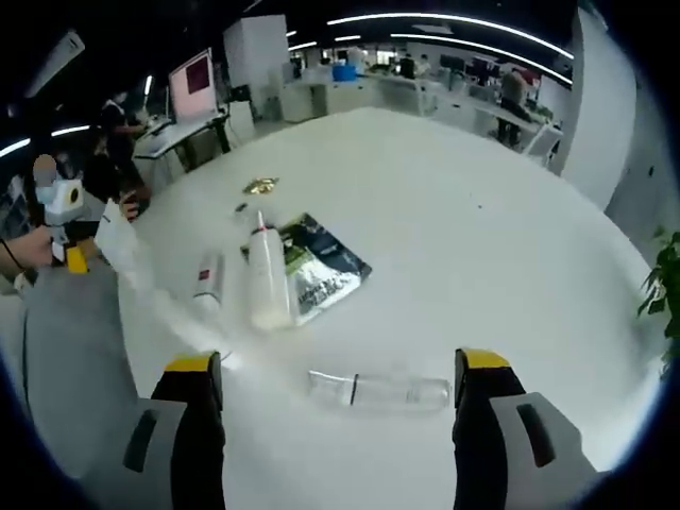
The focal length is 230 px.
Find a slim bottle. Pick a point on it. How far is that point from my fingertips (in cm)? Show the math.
Where the fingertips would meet: pixel (355, 347), depth ≈ 12.8 cm
Slim bottle: pixel (268, 281), depth ≈ 22.6 cm
Forward = object depth - fingertip depth = 22.6 - 12.8 = 9.8 cm
Right of the fingertips ≈ -8.3 cm
Down from the fingertips ≈ -2.9 cm
Straight-line distance = √(forward² + right² + down²) = √(9.8² + (-8.3)² + (-2.9)²) = 13.2 cm
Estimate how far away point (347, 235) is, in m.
0.321
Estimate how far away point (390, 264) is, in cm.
28.0
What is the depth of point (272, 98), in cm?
328.0
